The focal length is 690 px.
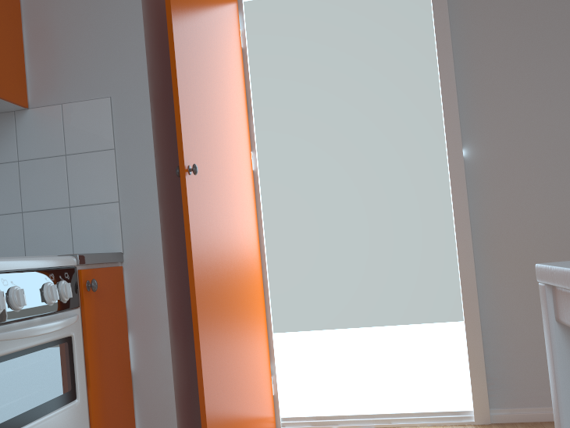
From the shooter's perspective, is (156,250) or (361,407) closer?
(156,250)

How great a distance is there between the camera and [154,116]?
2419 millimetres

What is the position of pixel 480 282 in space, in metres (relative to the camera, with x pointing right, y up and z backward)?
(0.85, -0.30, -3.10)

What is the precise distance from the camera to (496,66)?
313 cm

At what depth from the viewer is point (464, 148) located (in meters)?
3.13

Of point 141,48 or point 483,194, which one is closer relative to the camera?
point 141,48

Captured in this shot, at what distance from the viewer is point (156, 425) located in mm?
2337

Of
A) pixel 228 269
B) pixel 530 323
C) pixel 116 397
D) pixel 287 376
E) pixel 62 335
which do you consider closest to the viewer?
pixel 62 335

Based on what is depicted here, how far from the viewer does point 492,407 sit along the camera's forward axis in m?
3.07

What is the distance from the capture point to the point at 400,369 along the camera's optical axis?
34.5 ft

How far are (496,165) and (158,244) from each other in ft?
5.19

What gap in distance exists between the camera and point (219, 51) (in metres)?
2.89

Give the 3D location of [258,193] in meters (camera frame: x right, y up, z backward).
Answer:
(-0.13, 0.10, -3.22)

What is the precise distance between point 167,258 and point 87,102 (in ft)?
2.04

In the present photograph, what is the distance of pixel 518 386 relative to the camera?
306cm

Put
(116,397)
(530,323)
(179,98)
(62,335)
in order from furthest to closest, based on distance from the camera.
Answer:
(530,323) → (179,98) → (116,397) → (62,335)

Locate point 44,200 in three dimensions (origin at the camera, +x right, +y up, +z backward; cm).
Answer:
(-86, 5, -242)

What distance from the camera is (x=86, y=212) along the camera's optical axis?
2399mm

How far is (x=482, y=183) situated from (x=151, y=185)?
152 cm

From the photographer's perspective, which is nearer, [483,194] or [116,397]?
[116,397]

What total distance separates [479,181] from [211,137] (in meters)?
1.23

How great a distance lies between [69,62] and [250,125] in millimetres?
1016

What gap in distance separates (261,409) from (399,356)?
29.8 feet
